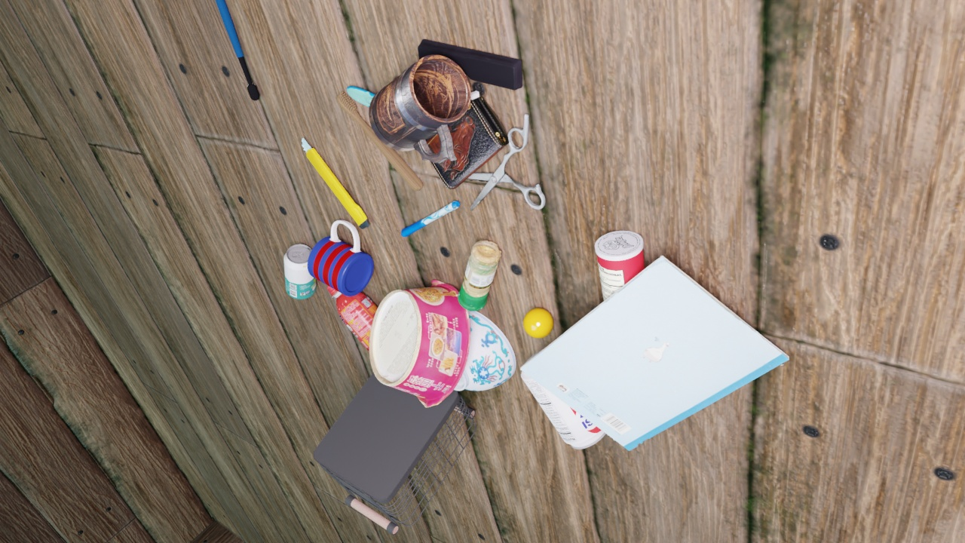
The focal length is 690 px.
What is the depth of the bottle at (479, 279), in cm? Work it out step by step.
Edge pixels: (489, 240), (469, 310)
True size ≈ 9.9 cm
Size in the image = √((489 - 469)² + (310 - 240)²) = 73 px
Distance = focal length × true size / size in the image = 690 × 9.9 / 73 = 93.6 cm
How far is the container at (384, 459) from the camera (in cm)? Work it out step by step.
Edge pixels: (454, 391), (377, 509)
True size ≈ 22.9 cm
Size in the image = √((454 - 377)² + (509 - 391)²) = 141 px
Distance = focal length × true size / size in the image = 690 × 22.9 / 141 = 112.1 cm
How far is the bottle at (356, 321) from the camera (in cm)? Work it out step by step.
Edge pixels: (326, 289), (369, 342)
True size ≈ 11.7 cm
Size in the image = √((369 - 326)² + (342 - 289)²) = 68 px
Distance = focal length × true size / size in the image = 690 × 11.7 / 68 = 118.7 cm
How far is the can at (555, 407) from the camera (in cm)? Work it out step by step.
Edge pixels: (521, 367), (594, 445)
True size ≈ 14.6 cm
Size in the image = √((594 - 521)² + (445 - 367)²) = 107 px
Distance = focal length × true size / size in the image = 690 × 14.6 / 107 = 94.1 cm
